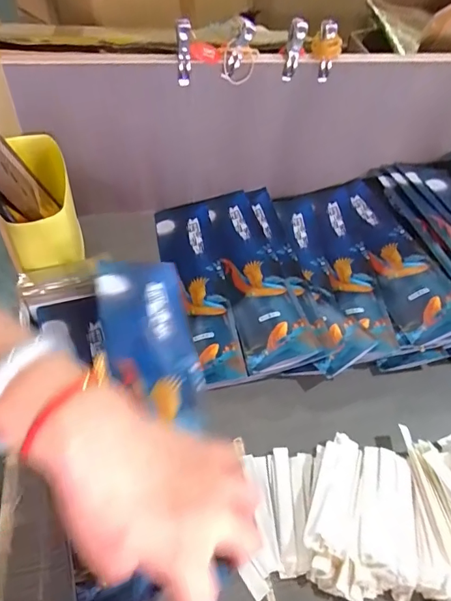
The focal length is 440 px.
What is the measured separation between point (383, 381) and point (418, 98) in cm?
35.3

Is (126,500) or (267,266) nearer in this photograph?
(126,500)

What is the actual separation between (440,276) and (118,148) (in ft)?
1.399

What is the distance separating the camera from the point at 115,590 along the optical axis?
31.2cm

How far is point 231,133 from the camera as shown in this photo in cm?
56.2

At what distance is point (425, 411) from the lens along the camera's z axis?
0.450 m

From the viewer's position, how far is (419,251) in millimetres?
523

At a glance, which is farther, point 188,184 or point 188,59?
point 188,184

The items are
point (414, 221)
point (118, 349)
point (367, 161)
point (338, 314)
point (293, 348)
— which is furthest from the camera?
point (367, 161)

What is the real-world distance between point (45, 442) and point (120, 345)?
14.2cm

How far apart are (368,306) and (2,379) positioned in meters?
0.391

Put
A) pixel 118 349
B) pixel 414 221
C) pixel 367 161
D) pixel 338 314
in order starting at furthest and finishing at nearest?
pixel 367 161, pixel 414 221, pixel 338 314, pixel 118 349

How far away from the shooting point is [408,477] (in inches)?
15.09

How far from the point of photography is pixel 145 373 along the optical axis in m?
0.339

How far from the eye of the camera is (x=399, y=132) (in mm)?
582

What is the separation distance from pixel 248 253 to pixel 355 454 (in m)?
0.258

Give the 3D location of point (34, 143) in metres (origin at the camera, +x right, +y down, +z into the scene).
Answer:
(-0.219, -0.181, 0.502)

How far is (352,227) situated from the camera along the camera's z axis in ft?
1.897

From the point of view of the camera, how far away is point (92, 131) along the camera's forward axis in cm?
54.6

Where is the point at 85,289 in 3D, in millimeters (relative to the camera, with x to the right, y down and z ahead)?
(-148, -11, 461)

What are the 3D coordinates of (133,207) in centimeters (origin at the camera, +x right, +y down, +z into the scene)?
(-13.5, -13.7, 64.7)

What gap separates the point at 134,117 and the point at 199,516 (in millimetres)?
457

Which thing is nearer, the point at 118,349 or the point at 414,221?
the point at 118,349
